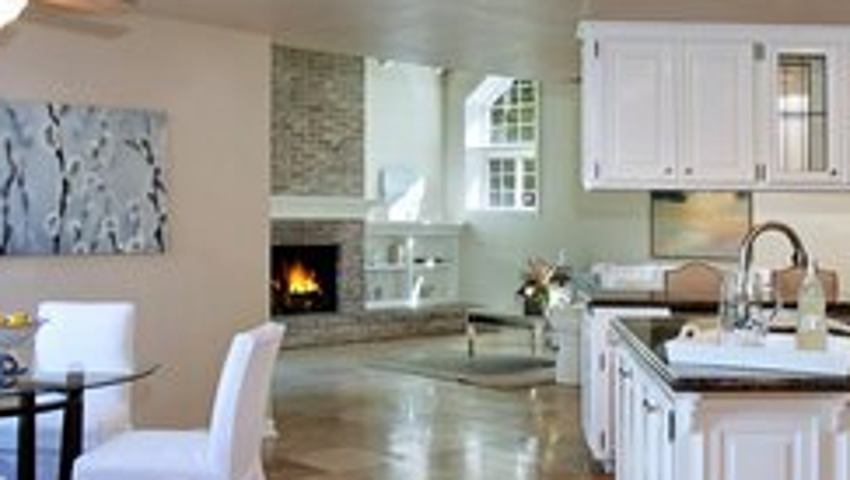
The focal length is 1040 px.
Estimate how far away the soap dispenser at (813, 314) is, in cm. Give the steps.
Edge pixels: (811, 268), (811, 350)
Real span ≈ 26.0 cm
Span in the image = 350 - 268 = 82 px
Distance = focal length · real span / span in the image = 1040 · 26.0 / 82 = 329.8 cm
